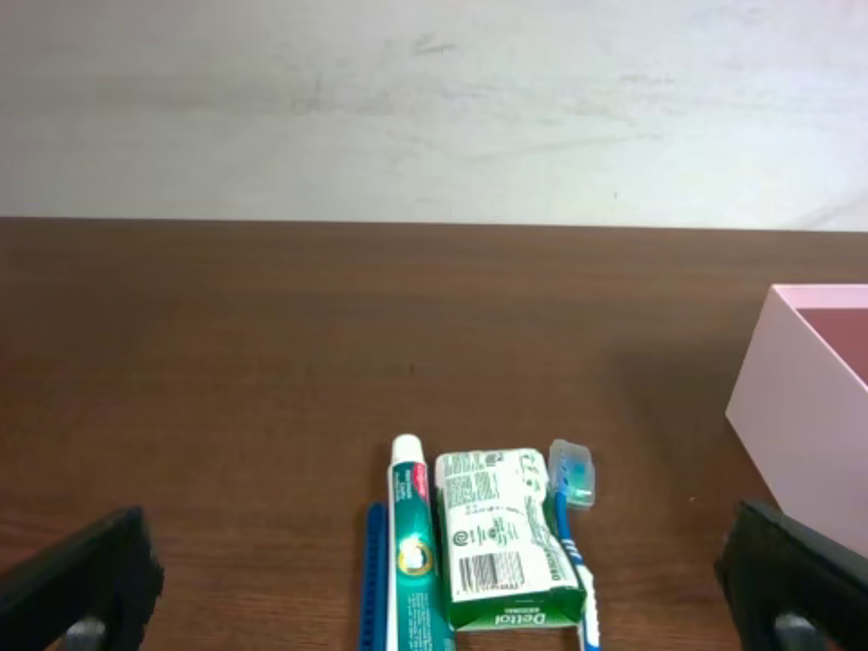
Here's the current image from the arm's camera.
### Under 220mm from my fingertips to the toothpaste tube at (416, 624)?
yes

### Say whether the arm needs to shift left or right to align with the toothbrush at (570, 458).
right

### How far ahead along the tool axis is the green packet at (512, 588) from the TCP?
9.3cm

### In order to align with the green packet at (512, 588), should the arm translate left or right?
right

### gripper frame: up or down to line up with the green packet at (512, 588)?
down

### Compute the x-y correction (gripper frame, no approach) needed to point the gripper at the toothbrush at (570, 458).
right 6.9cm, down 13.3cm

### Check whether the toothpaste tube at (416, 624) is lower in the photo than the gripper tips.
yes

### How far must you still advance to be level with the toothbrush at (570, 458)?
18.6cm

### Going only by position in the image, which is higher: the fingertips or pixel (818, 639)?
the fingertips

